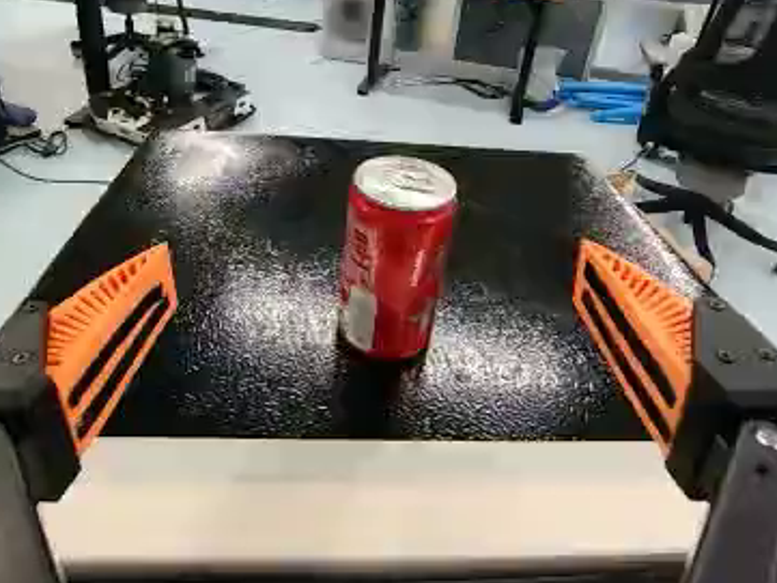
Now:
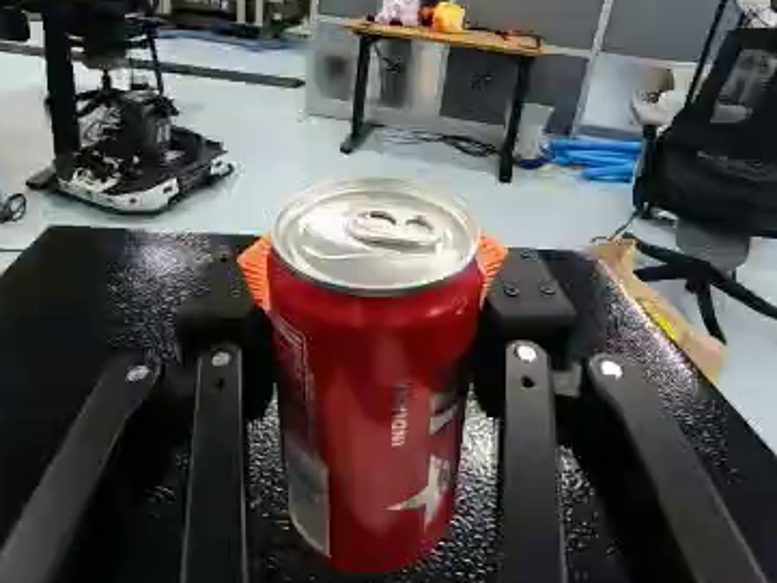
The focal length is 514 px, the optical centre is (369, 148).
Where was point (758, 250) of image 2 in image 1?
[756, 186]
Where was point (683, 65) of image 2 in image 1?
[695, 7]
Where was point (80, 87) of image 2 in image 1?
[108, 30]
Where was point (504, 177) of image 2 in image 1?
[515, 118]
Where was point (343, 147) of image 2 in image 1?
[359, 89]
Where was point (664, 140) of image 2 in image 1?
[669, 81]
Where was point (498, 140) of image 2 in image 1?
[510, 83]
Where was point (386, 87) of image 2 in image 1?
[401, 30]
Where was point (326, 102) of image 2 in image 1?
[341, 45]
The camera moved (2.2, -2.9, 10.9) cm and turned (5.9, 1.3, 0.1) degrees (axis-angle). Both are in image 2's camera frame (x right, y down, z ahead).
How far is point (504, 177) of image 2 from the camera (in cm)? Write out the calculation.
In image 1: (515, 118)
Lens distortion: small
With the camera's turn undone = (515, 118) rotated by (-5.9, -1.3, -0.1) degrees = (502, 171)
Parallax in y = 171 - 177 = -6 px, too small to triangulate
Depth: about 266.8 cm
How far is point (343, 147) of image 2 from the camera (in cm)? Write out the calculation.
In image 1: (359, 89)
Lens distortion: small
With the camera's turn undone = (359, 89) rotated by (-5.9, -1.3, -0.1) degrees = (347, 142)
Parallax in y = 142 - 147 = -5 px, too small to triangulate
Depth: about 287.4 cm
